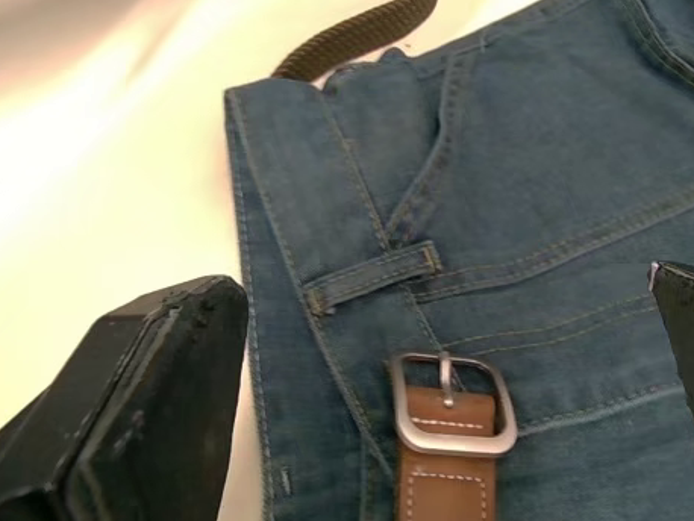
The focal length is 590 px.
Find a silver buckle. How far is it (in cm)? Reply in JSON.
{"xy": [425, 443], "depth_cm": 18.3}
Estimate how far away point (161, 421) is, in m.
0.07
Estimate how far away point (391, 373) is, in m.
0.20
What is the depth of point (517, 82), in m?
0.31
